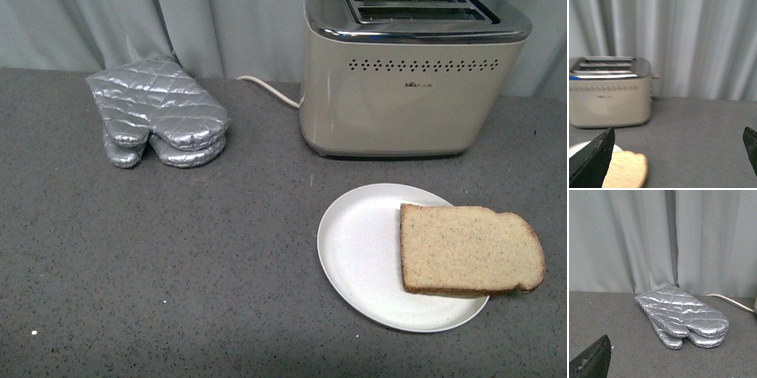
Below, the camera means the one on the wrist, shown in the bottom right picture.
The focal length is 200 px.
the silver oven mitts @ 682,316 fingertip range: 43.1 cm
